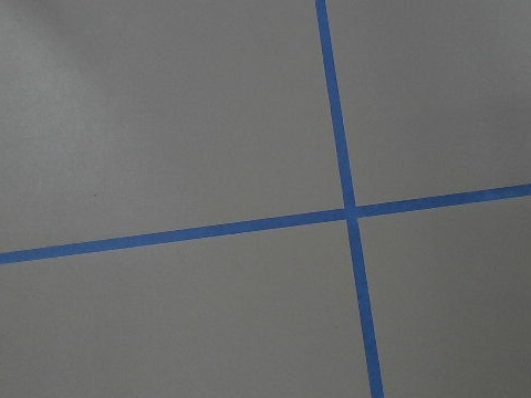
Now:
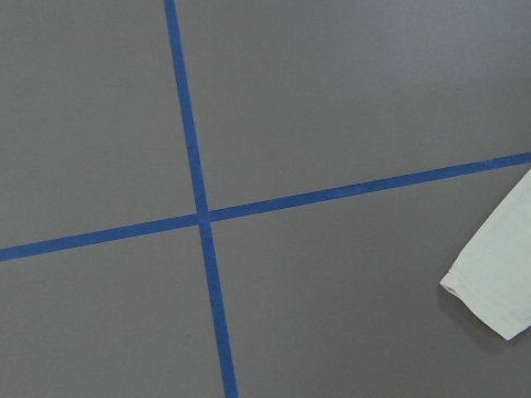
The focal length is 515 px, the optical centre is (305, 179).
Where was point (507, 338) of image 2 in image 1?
out of view
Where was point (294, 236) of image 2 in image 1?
[443, 236]
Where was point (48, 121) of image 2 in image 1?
[210, 114]
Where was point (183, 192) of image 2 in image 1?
[332, 187]
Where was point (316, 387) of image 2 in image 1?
[463, 392]
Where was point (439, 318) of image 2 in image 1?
out of view
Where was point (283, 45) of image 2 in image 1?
[435, 42]
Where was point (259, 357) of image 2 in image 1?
[404, 356]
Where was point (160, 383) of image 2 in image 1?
[308, 370]
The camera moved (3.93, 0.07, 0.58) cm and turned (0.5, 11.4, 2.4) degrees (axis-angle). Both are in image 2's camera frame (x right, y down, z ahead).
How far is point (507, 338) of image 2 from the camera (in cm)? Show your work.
Match in image 1: out of view, so can't triangulate
Depth by eye ≈ 43.0 cm
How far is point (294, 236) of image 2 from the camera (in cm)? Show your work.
Match in image 1: (443, 236)
Lens distortion: small
Corrected for the turn = (443, 236) rotated by (-0.5, -11.4, -2.4) degrees = (340, 235)
Parallax in x = 340 - 294 = 46 px
Pixels from centre = 340 - 305 = 35 px
Depth = (focal length * move right - pixels from centre * move ahead) / parallax = (515 * 3.93 - 35 * 0.58) / 46 = (2023.95 - 20.3) / 46 = 2003.65 / 46 = 43.6 cm
